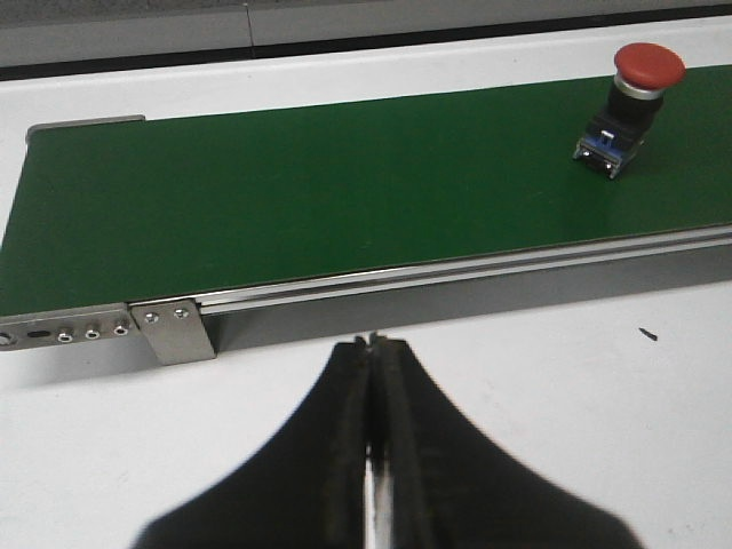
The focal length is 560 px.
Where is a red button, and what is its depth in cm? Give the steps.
Position in the image: (646, 65)
Edge pixels: (617, 65), (684, 65)
Size in the image = 684 - 617 = 67 px
Physical size ≈ 3.6 cm
Depth = focal length × physical size / size in the image = 560 × 3.6 / 67 = 30.1 cm
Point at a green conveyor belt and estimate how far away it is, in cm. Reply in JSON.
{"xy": [181, 206], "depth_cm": 34.5}
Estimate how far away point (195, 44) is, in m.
0.537
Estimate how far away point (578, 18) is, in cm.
59.0
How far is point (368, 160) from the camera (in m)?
0.372
